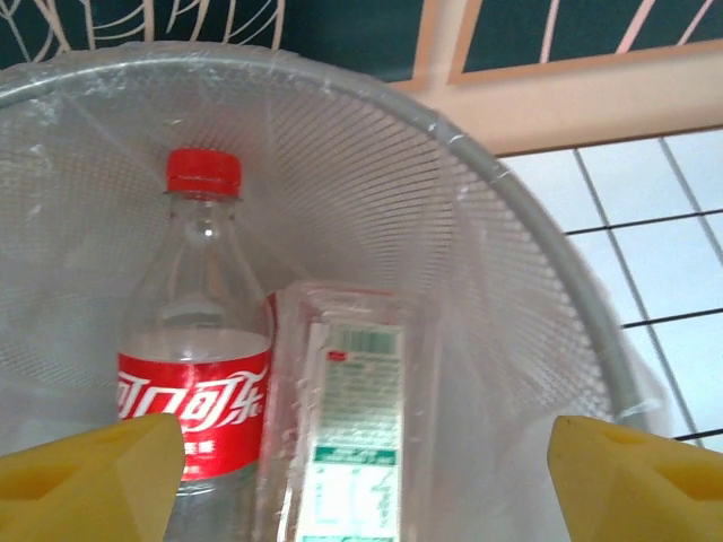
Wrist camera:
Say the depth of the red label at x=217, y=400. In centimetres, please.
16.6 cm
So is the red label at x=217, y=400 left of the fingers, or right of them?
left
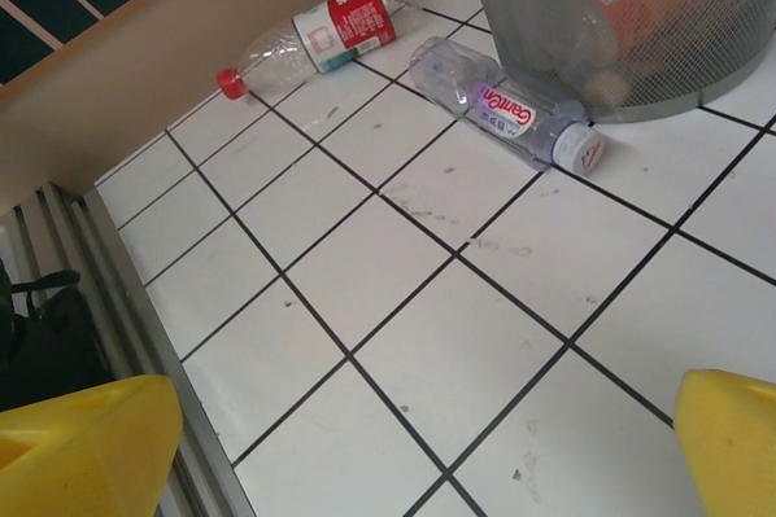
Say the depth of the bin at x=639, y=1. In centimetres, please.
30.1 cm
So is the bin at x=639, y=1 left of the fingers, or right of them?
right
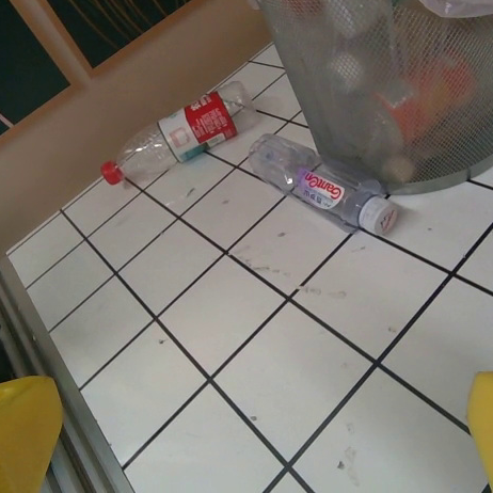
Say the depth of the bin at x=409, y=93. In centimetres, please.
32.9 cm
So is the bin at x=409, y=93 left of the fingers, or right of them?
right
